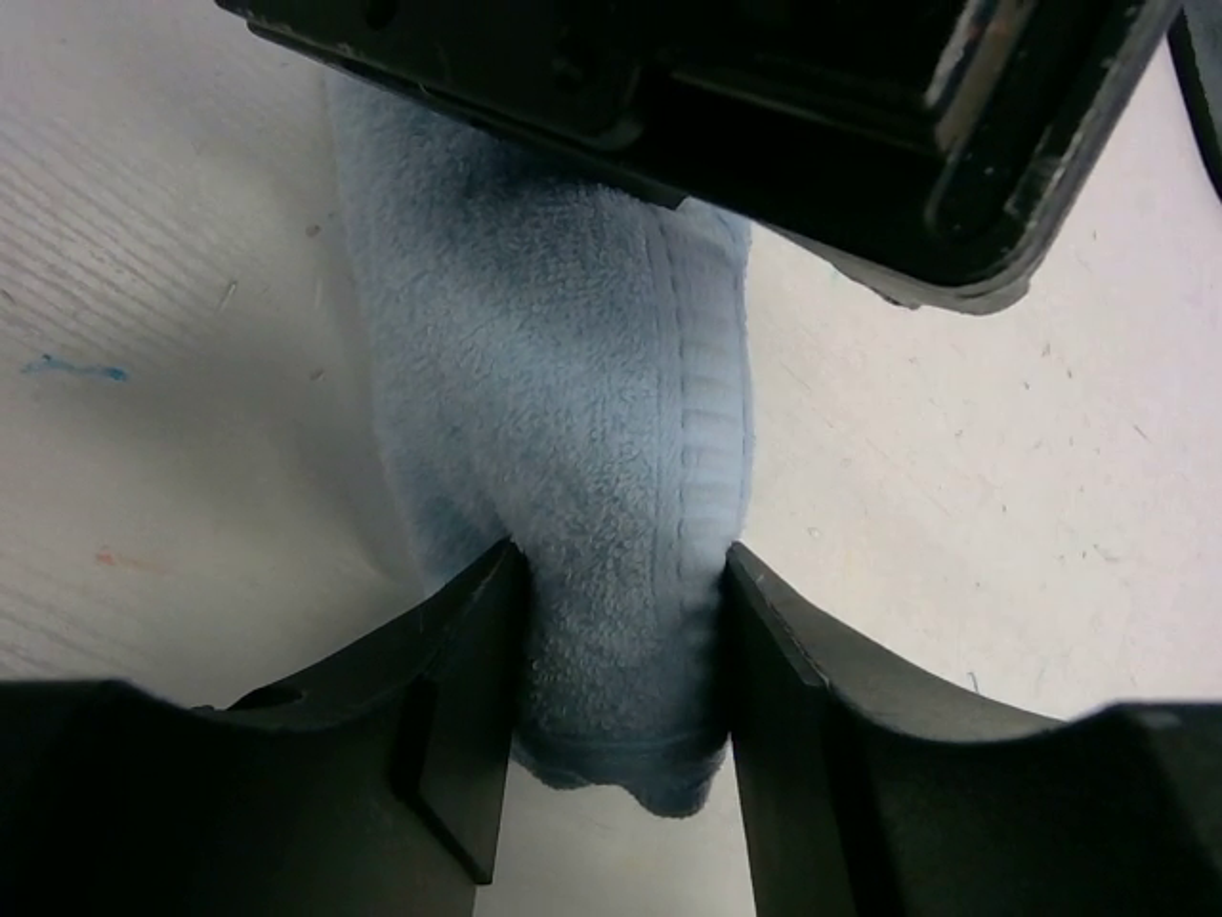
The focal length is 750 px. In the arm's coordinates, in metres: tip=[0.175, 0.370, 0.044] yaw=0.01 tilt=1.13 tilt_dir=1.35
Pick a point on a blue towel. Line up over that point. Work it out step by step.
Blue towel: at (558, 325)
Where the gripper would land: (619, 560)
Error right in the image ≈ -0.024 m
Error up in the image ≈ 0.036 m
Image right, in the arm's axes = (cos(yaw), sin(yaw)) = (cos(0.01), sin(0.01)) = (1.000, 0.010)
Image up, in the arm's axes = (-sin(yaw), cos(yaw)) = (-0.010, 1.000)
Move = error right · image right + error up · image up = -0.024 · (1.000, 0.010) + 0.036 · (-0.010, 1.000) = (-0.024, 0.036) m
Goal = tip + move = (0.175, 0.370) + (-0.024, 0.036) = (0.151, 0.406) m
Distance to move = √((-0.024)² + 0.036²) = 0.043 m
Lined up before moving (within 0.02 m)? 0.043 ≥ 0.02, so no
